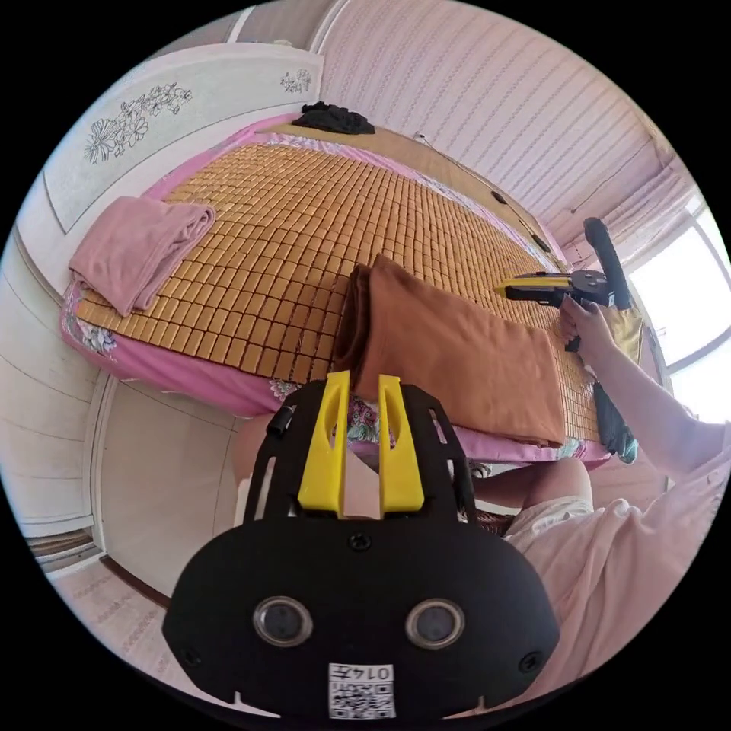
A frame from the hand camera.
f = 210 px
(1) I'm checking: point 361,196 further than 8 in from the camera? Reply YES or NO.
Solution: YES.
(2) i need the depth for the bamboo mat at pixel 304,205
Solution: Around 17.2 in.
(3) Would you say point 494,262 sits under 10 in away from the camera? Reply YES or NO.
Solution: NO.
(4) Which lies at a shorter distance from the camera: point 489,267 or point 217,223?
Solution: Point 217,223.
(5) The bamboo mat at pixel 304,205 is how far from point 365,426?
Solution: Around 21.5 in.
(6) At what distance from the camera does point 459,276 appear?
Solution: Around 20.7 in.
